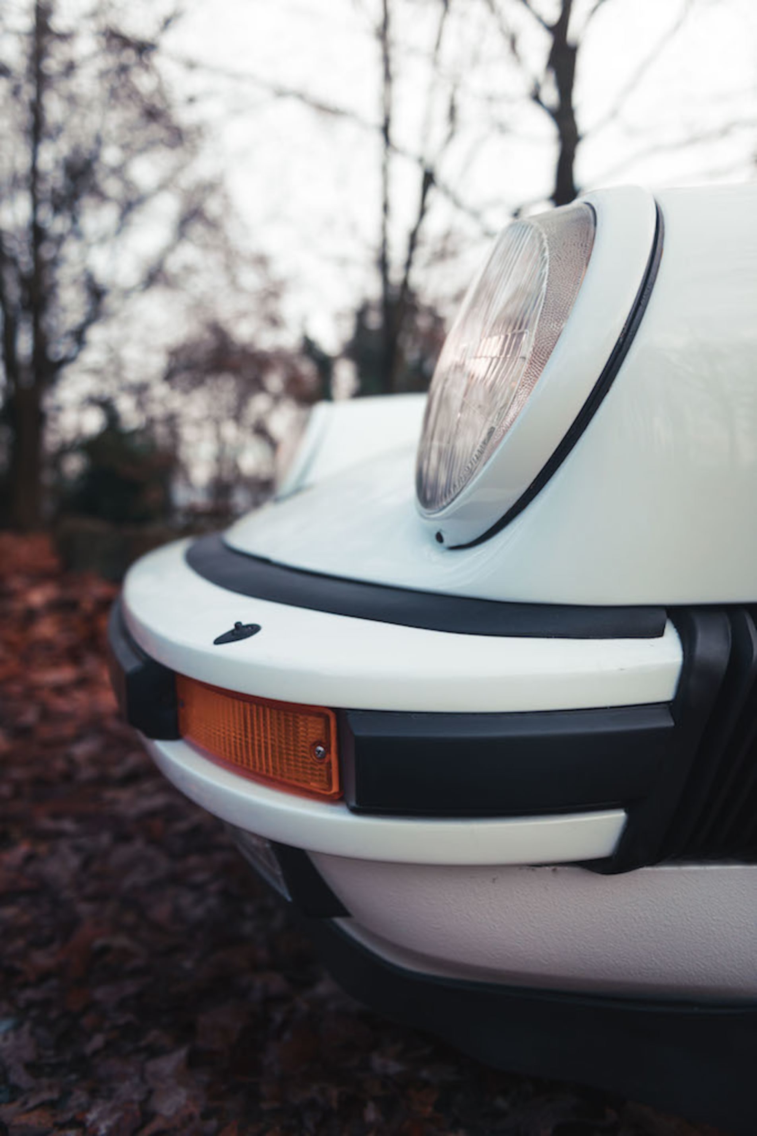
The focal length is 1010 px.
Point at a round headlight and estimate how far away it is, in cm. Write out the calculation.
Location: (532, 357)
Endpoints: (437, 537), (624, 186)
Span in pixels = √((624 − 437)² + (537 − 186)²) = 398 px
Real span ≈ 24.1 cm
Depth = focal length × real span / span in pixels = 1010 × 24.1 / 398 = 61.2 cm
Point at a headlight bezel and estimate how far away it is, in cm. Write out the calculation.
Location: (565, 370)
Endpoints: (467, 544), (654, 200)
Span in pixels = √((654 − 467)² + (544 − 200)²) = 392 px
Real span ≈ 22.8 cm
Depth = focal length × real span / span in pixels = 1010 × 22.8 / 392 = 58.7 cm
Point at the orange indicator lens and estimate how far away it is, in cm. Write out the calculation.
Location: (262, 736)
Endpoints: (177, 699), (338, 769)
Span in pixels = √((338 − 177)² + (769 − 699)²) = 176 px
Real span ≈ 10.8 cm
Depth = focal length × real span / span in pixels = 1010 × 10.8 / 176 = 62.0 cm
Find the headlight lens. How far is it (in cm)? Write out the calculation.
Location: (500, 345)
Endpoints: (423, 509), (569, 207)
Span in pixels = √((569 − 423)² + (509 − 207)²) = 335 px
Real span ≈ 21.4 cm
Depth = focal length × real span / span in pixels = 1010 × 21.4 / 335 = 64.5 cm
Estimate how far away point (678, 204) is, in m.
0.611
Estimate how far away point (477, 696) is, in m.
0.551
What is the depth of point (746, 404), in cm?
56.4
